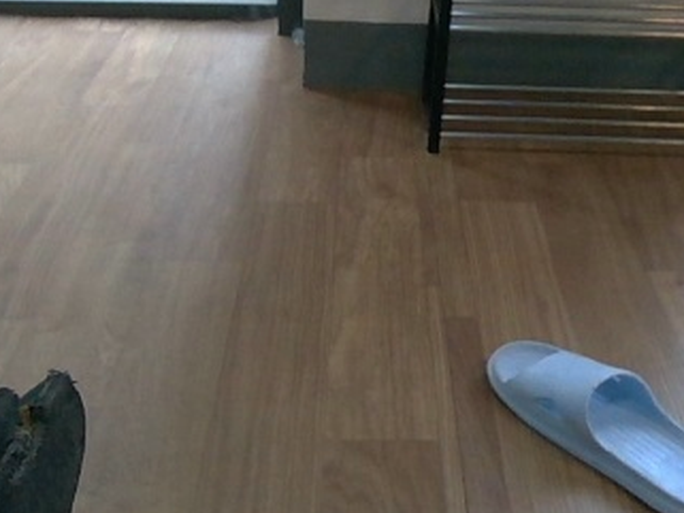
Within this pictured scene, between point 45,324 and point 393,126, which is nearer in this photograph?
point 45,324

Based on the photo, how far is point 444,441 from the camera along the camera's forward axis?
777 mm

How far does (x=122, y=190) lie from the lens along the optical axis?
3.783 ft

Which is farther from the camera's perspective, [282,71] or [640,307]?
[282,71]

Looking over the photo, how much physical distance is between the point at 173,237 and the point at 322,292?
0.222 metres

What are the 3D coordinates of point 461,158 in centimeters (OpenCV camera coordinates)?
(17.1, -14.1, 121.6)

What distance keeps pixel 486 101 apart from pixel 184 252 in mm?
576

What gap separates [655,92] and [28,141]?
0.984 m

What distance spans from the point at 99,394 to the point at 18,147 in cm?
57.9

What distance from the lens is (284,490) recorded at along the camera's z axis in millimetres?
731

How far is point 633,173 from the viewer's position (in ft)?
3.869

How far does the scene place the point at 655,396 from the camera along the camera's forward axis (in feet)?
2.511

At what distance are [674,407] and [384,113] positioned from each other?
2.255ft

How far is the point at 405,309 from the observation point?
3.043 ft

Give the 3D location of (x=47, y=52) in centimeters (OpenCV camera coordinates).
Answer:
(-54.6, -38.0, 156.5)

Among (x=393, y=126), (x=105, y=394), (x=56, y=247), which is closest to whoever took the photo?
(x=105, y=394)

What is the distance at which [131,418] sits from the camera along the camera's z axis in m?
0.800

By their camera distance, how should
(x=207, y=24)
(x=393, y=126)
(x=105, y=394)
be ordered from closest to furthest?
(x=105, y=394)
(x=393, y=126)
(x=207, y=24)

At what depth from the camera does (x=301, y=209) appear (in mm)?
1104

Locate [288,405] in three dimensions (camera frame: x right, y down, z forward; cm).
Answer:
(-5.0, 14.1, 81.2)

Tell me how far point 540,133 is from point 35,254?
734 mm

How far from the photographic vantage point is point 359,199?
1.121 m
